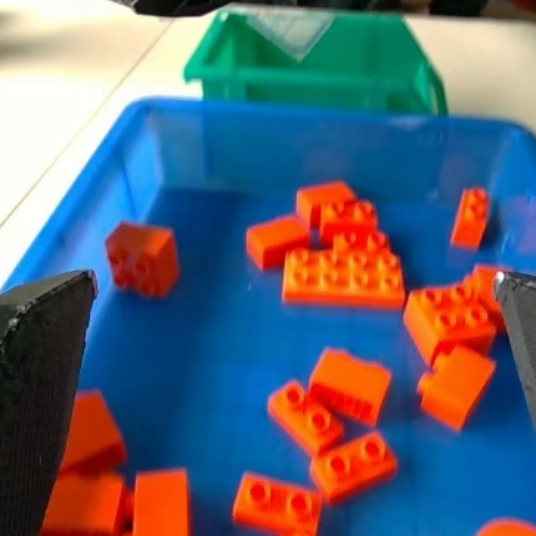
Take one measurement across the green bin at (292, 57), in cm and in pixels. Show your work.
Real size ≈ 16.6 cm
Opposite edges: (195, 52), (431, 66)
Size in pixels = √((431 − 195)² + (66 − 52)²) = 236 px
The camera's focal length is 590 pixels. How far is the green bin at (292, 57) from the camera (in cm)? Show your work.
Distance from the camera = focal length × real size ÷ size in pixels = 590 × 16.6 ÷ 236 = 41.5 cm
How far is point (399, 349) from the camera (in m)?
0.269
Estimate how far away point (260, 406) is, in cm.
24.6
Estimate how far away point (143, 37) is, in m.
0.606
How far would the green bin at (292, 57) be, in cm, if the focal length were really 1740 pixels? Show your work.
Distance from the camera = focal length × real size ÷ size in pixels = 1740 × 16.6 ÷ 236 = 122.4 cm
